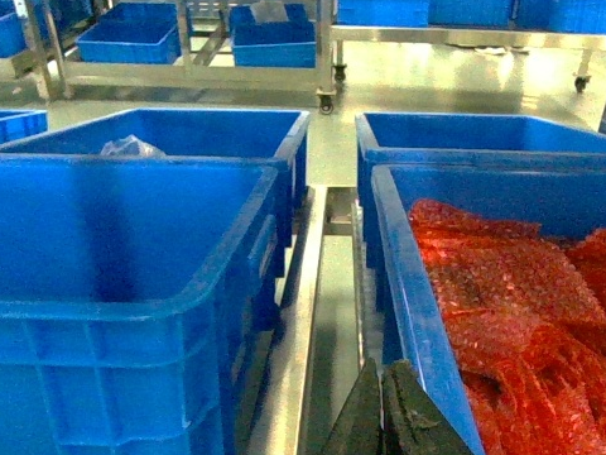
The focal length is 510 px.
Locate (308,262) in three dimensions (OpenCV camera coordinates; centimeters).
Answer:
(0.8, 4.7, 68.1)

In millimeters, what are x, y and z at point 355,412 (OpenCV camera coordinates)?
(8, 30, 80)

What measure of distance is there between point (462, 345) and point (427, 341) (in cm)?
16.5

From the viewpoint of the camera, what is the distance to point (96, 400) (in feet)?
0.824

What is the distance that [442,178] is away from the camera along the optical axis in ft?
1.777

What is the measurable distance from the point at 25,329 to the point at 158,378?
0.063 metres

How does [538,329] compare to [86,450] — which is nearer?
[86,450]

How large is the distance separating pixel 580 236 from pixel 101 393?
0.524m

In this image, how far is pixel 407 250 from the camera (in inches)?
12.10

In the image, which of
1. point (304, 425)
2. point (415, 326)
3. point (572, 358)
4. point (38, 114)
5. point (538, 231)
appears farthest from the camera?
point (38, 114)

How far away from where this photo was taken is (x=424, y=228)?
1.651ft

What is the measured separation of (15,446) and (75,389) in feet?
0.176

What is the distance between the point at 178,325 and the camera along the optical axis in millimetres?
239

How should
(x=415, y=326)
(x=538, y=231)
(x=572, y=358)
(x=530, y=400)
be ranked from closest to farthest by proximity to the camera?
1. (x=415, y=326)
2. (x=530, y=400)
3. (x=572, y=358)
4. (x=538, y=231)

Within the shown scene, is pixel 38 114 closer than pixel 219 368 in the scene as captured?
No

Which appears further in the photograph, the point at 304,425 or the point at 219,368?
the point at 304,425

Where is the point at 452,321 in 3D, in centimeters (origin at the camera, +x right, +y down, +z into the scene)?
(11.8, 7.4, 38.8)

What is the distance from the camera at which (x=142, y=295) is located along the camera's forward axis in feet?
1.942

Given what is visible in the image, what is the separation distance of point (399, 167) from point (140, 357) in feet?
1.218

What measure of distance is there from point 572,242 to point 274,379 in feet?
1.114

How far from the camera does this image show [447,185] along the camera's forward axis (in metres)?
0.544

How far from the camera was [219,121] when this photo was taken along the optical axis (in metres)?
0.987

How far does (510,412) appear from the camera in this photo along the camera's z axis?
259 millimetres
